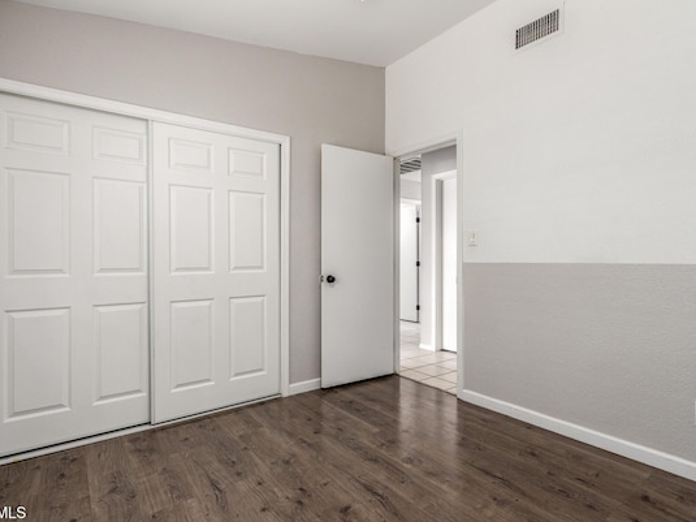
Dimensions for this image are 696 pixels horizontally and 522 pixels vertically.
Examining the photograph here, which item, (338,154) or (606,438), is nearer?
(606,438)

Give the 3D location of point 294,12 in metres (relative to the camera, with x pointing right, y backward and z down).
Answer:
(-0.37, -2.73, -1.71)

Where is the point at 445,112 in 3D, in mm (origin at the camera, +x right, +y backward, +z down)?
(799, -3254, -1214)

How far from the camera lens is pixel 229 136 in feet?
9.83

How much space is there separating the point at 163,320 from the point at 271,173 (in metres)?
1.37

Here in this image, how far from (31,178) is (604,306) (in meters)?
3.40

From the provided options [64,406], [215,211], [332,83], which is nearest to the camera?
[64,406]

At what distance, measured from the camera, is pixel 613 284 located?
2263 millimetres

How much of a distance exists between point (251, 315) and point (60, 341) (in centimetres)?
121

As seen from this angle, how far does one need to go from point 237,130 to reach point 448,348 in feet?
11.3

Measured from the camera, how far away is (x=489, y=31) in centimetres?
288

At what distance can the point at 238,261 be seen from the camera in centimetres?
305

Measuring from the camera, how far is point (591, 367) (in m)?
2.35

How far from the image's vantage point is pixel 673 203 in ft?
6.65

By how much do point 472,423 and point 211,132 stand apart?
2.76m

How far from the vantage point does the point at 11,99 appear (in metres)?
2.29

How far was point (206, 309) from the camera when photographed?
9.54 feet

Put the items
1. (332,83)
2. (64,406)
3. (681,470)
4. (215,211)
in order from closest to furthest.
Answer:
(681,470) < (64,406) < (215,211) < (332,83)

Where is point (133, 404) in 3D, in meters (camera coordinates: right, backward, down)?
(-1.42, -2.65, 0.95)

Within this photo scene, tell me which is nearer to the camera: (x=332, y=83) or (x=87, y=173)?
(x=87, y=173)

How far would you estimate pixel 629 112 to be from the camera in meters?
2.18

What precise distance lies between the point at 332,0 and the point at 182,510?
9.89ft
